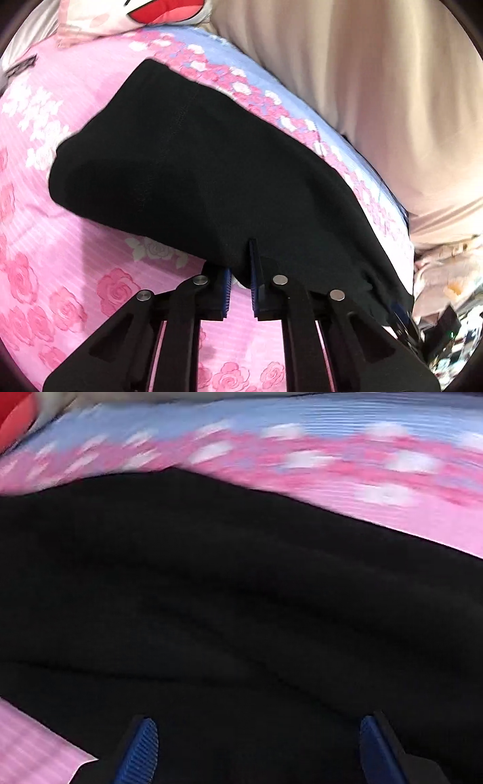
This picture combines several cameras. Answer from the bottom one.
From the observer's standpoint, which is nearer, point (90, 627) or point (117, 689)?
point (117, 689)

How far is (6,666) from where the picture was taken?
0.24m

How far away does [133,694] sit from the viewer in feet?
0.65

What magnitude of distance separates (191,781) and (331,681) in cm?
7.4

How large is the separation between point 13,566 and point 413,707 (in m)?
0.30

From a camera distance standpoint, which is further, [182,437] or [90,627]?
[182,437]

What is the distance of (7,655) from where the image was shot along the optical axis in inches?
9.51

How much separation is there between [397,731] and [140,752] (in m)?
0.10

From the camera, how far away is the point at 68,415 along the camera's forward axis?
655 millimetres

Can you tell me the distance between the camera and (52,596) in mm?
265

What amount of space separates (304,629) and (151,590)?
97 millimetres

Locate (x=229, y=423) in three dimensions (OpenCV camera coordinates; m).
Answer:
(-0.014, -0.184, 0.446)

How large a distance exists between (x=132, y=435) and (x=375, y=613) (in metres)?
0.43

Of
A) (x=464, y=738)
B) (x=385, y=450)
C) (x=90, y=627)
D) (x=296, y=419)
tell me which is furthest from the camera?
(x=296, y=419)

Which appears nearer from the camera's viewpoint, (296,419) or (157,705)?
(157,705)

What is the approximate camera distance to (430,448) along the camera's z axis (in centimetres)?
32.3

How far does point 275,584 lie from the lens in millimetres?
215

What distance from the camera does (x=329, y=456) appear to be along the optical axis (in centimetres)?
34.5

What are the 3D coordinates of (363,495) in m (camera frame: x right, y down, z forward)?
(0.088, -0.069, 0.293)

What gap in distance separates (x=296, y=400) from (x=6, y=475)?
0.43 meters

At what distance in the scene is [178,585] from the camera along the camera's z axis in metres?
0.24

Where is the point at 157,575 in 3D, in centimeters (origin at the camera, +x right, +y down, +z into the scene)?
(-5.1, -0.8, 25.1)

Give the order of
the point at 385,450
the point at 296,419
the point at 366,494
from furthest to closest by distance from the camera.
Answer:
the point at 296,419 → the point at 385,450 → the point at 366,494
